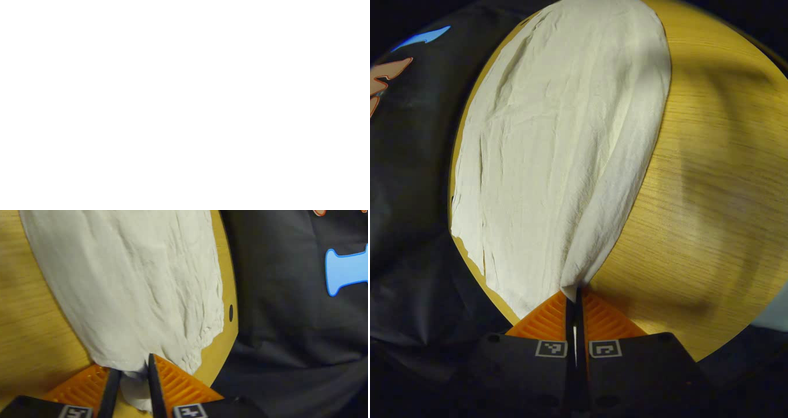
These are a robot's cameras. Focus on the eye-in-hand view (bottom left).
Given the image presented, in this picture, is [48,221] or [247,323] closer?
[48,221]

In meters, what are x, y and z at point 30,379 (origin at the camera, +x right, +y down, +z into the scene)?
(-0.089, 0.055, 0.078)

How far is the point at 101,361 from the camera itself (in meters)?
0.121

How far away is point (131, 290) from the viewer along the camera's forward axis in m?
0.143

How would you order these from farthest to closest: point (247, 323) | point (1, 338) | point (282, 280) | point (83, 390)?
point (247, 323) → point (282, 280) → point (83, 390) → point (1, 338)

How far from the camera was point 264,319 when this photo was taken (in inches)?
26.24

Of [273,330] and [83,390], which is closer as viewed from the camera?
[83,390]

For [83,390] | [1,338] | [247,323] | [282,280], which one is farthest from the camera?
[247,323]

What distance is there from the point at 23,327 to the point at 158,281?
5.09 inches

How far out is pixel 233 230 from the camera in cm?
57.0

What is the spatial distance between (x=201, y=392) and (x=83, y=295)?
0.105 m

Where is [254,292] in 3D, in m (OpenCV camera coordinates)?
(0.269, -0.076, 0.643)

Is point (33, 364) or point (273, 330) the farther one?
point (273, 330)

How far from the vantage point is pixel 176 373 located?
12.8 cm

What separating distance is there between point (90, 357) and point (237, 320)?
658 mm

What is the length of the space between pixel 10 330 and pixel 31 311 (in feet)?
0.065

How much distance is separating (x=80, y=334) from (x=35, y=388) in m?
0.056

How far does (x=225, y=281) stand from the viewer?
51.6 cm

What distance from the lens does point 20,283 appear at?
0.070 meters

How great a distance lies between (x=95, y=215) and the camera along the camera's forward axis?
100 mm

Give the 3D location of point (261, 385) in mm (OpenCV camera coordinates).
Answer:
(384, 387, 740)

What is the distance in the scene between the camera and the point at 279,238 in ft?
1.629

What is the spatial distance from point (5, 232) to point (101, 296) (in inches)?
3.22
